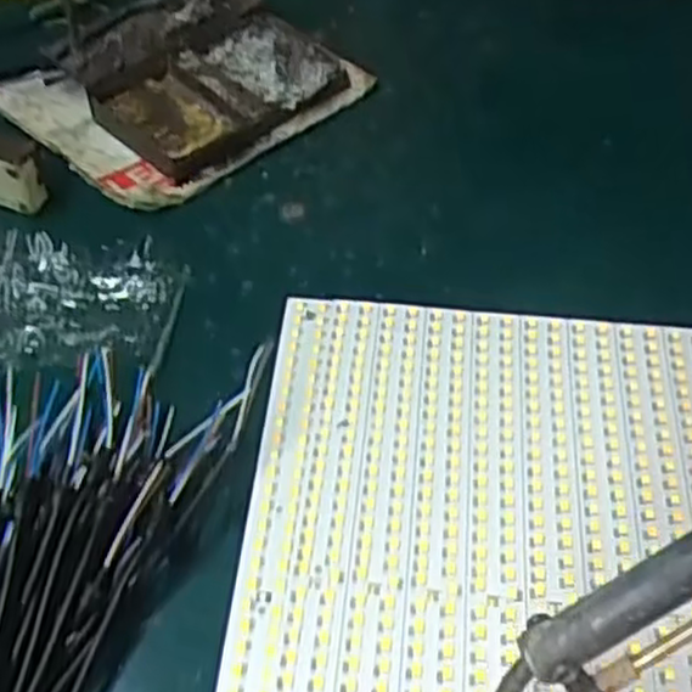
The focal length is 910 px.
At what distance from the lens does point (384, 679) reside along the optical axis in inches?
10.14

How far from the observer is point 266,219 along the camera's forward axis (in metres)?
0.39

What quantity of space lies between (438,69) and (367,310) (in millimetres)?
183

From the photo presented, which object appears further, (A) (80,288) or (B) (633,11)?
(B) (633,11)

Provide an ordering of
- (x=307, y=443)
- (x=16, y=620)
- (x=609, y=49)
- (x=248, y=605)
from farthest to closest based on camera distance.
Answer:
(x=609, y=49) > (x=307, y=443) > (x=248, y=605) > (x=16, y=620)

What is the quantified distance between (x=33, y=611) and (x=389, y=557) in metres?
0.10

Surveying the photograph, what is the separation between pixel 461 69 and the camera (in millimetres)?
471

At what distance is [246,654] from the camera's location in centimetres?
26.3

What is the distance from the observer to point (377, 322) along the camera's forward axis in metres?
0.34

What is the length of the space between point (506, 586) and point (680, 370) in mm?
113

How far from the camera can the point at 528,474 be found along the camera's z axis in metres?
0.30

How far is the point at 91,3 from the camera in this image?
488 mm

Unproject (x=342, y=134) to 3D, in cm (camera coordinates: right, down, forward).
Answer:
(-0.2, -10.0, 43.3)

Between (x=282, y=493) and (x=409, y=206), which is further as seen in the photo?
(x=409, y=206)

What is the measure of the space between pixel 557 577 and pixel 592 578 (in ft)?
0.04

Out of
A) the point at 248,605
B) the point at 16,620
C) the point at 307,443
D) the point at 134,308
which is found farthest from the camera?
the point at 134,308

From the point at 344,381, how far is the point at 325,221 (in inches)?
3.69

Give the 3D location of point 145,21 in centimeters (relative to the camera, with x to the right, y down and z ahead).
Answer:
(-9.6, -15.6, 44.0)

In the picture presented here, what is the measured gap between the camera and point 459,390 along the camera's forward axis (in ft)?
1.07

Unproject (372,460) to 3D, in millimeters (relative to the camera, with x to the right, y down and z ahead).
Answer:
(9, 39, 306)

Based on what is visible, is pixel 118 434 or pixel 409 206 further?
pixel 409 206

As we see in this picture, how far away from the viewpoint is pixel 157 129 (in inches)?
16.24

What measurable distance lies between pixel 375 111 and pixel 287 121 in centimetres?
4.7
